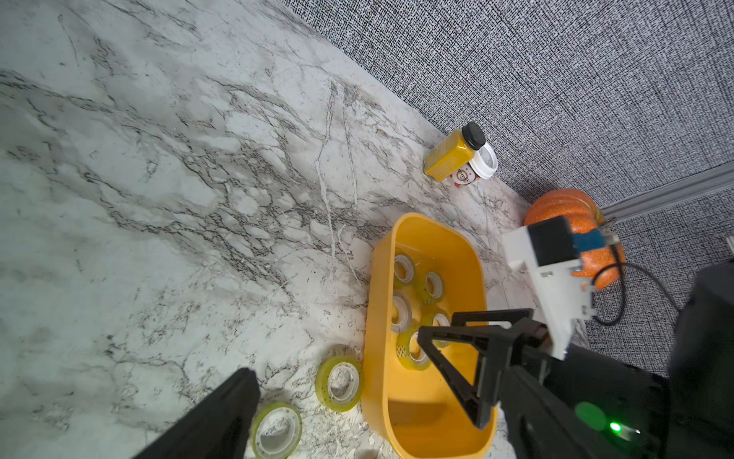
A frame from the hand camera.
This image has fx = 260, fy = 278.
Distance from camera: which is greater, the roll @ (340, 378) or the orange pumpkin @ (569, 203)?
the orange pumpkin
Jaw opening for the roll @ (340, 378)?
4.9 centimetres
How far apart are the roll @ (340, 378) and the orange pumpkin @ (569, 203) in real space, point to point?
54.2 centimetres
